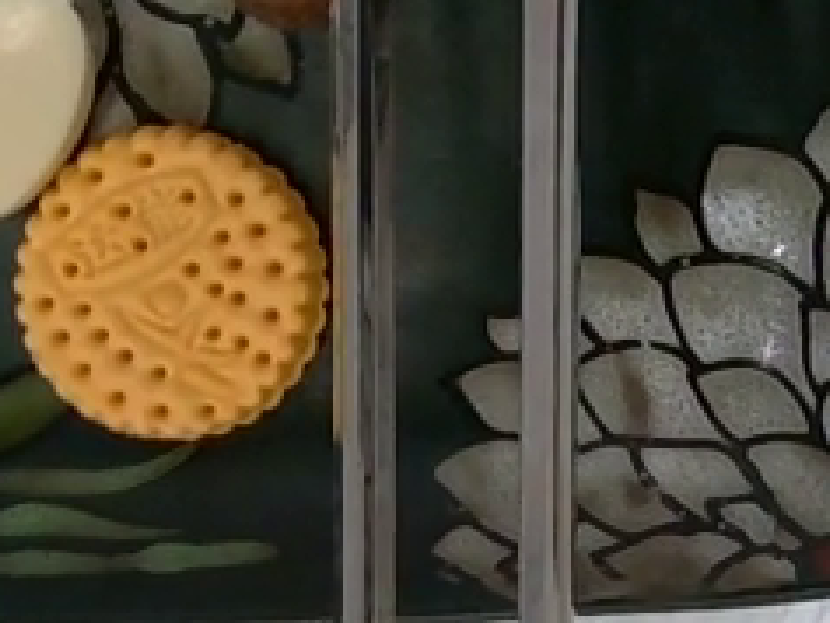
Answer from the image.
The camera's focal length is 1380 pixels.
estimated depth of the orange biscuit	0.207 m
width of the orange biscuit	0.048 m
